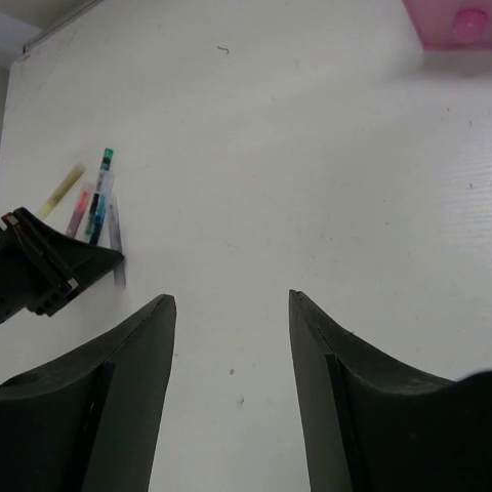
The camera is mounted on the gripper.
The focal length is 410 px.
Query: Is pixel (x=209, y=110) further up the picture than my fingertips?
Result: yes
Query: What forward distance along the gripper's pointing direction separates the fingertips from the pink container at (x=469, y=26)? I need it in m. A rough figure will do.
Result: approx. 0.18 m
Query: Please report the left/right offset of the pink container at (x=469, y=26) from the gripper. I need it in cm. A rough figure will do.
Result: right by 14 cm
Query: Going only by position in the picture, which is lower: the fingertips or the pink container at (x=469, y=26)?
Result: the fingertips
